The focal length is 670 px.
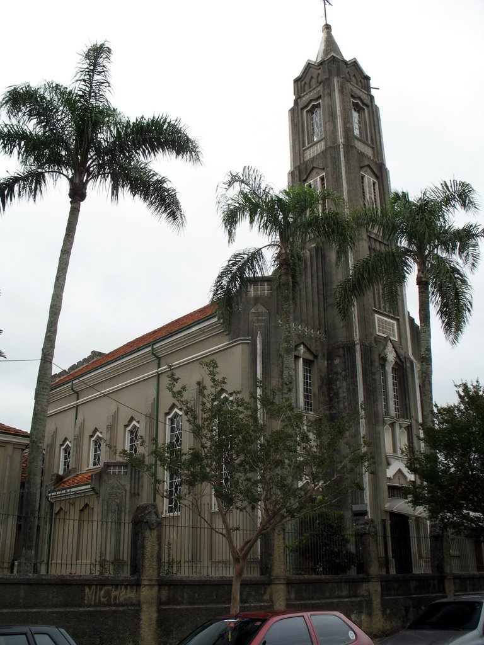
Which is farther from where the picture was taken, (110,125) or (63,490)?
(63,490)

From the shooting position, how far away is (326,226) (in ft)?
65.0

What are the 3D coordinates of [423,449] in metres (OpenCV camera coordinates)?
(6.79, 4.74, 24.89)

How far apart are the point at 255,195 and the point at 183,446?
34.4 ft

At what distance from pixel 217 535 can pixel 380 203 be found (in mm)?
15960

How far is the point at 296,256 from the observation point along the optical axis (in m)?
20.2

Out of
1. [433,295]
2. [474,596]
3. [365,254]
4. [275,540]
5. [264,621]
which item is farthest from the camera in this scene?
[365,254]

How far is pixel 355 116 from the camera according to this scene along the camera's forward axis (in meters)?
30.8

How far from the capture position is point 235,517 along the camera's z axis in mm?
20453

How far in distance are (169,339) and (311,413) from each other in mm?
6728

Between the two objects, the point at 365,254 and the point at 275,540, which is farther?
the point at 365,254

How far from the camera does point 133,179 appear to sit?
61.2 ft

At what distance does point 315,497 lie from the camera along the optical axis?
1576 cm

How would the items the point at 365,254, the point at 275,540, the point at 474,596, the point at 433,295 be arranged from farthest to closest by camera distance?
the point at 365,254, the point at 433,295, the point at 275,540, the point at 474,596

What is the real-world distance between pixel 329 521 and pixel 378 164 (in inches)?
665

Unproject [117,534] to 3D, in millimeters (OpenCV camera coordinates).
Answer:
(-4628, 7885, 24781)

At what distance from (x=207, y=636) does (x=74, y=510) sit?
20875 mm

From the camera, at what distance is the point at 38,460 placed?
14836 mm

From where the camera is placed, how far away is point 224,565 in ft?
68.3

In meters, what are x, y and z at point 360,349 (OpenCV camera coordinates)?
(4.34, 1.01, 24.48)

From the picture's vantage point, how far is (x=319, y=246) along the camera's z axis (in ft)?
87.5

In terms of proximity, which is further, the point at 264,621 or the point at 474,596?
the point at 474,596

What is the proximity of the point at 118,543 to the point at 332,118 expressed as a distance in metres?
19.9
